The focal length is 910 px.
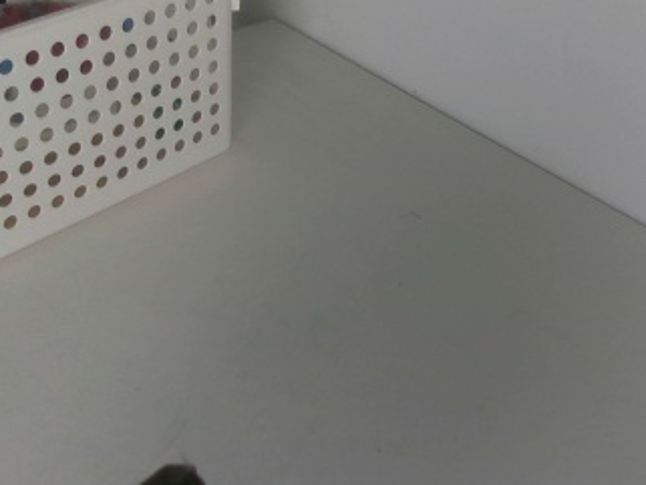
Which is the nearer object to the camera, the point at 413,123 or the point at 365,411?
the point at 365,411

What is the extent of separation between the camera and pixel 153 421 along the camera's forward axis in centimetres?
47.6

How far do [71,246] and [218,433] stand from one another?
0.185 metres

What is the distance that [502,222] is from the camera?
2.064 ft

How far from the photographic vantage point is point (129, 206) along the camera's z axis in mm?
630

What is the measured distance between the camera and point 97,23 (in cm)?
54.3

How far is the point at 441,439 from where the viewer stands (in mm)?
469

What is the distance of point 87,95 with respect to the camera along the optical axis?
1.849 ft

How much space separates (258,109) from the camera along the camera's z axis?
2.441ft

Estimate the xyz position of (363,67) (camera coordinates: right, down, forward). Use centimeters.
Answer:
(3.6, -15.4, 81.2)

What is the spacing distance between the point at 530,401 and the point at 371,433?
0.303 feet

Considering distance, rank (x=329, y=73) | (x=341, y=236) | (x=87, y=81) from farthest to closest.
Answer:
1. (x=329, y=73)
2. (x=341, y=236)
3. (x=87, y=81)

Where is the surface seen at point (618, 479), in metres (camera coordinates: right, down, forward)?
(0.151, 0.121, 0.449)

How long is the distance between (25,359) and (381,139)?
1.060ft

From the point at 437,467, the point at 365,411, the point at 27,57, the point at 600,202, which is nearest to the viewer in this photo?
the point at 437,467

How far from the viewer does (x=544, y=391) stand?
1.632ft

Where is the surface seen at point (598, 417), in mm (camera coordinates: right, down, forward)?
(151, 96, 482)

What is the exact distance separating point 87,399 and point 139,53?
0.709 ft

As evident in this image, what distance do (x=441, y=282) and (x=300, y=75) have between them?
29.3 cm

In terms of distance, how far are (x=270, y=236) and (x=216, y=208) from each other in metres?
0.048

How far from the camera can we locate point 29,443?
0.462 meters

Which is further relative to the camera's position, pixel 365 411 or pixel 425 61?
pixel 425 61

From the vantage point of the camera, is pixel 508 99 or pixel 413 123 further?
pixel 413 123
